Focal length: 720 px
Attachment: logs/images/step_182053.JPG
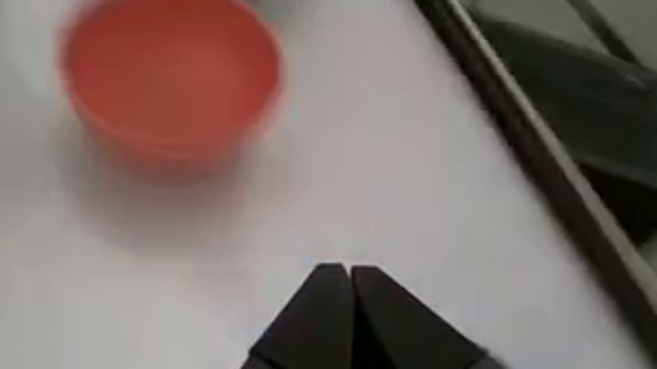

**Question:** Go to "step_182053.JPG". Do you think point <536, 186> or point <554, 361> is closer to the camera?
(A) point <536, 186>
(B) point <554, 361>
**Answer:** (B) point <554, 361>

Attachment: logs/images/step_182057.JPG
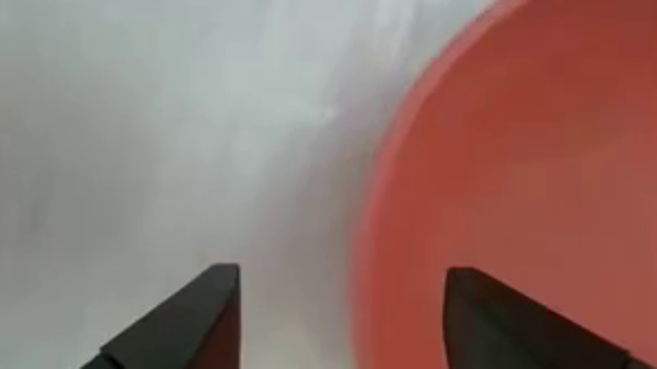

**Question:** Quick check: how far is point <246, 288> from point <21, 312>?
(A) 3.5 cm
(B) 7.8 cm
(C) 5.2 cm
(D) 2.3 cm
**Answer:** (B) 7.8 cm

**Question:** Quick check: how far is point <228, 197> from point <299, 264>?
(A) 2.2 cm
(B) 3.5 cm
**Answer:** (B) 3.5 cm

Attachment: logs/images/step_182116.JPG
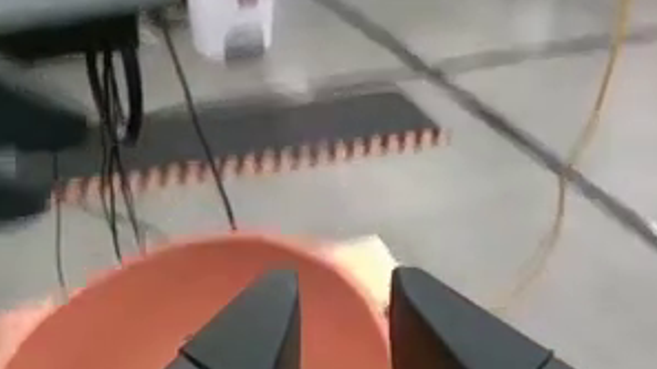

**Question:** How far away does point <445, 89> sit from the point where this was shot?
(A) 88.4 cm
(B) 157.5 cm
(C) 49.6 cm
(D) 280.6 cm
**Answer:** (D) 280.6 cm

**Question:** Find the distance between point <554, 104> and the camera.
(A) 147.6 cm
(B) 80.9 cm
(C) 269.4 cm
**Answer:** (C) 269.4 cm

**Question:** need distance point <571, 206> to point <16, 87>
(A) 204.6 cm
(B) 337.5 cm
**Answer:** (A) 204.6 cm

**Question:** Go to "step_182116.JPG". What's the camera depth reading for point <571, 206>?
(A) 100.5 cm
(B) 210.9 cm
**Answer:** (B) 210.9 cm

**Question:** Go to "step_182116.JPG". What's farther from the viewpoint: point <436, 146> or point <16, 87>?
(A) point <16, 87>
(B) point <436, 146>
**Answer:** (B) point <436, 146>

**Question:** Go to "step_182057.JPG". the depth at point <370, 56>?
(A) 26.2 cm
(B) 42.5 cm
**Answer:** (A) 26.2 cm

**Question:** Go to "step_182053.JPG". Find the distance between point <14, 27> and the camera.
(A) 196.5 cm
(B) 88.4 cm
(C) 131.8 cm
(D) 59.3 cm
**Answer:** (D) 59.3 cm

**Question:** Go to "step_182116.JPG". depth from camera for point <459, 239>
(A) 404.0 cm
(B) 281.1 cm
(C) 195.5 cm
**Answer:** (C) 195.5 cm

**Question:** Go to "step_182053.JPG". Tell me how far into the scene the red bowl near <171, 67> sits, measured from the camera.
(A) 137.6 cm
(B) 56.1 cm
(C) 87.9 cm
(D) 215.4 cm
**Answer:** (B) 56.1 cm

